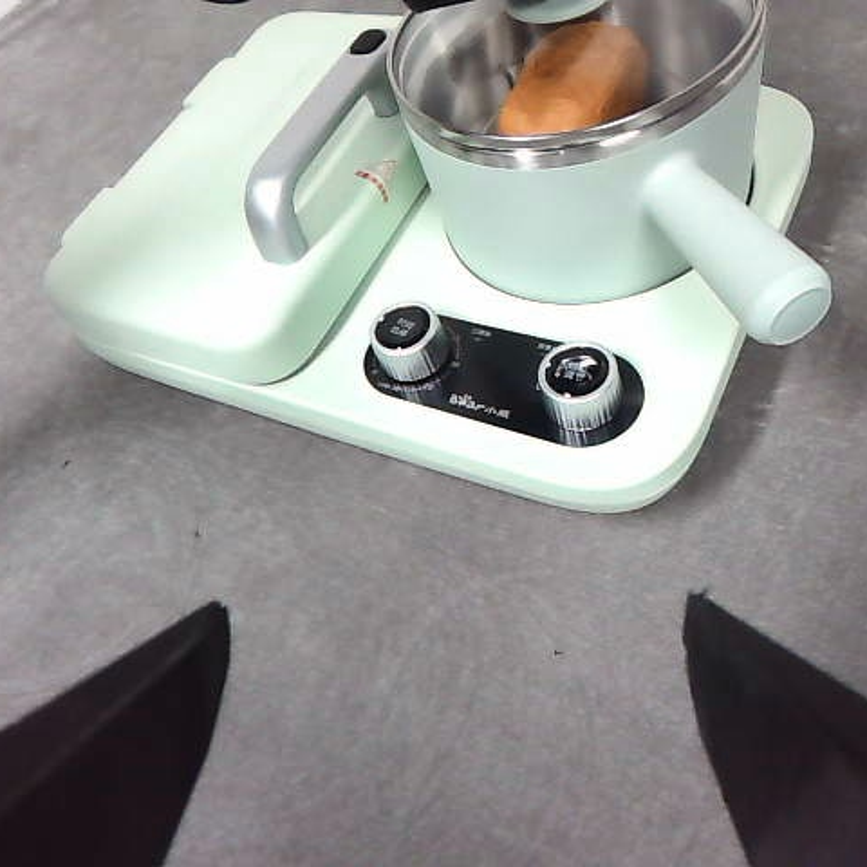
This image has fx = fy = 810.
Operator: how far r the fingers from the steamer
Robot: Around 0.238 m to the steamer.
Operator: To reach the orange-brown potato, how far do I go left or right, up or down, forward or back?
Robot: Roughly 0.050 m right, 0.086 m up and 0.261 m forward.
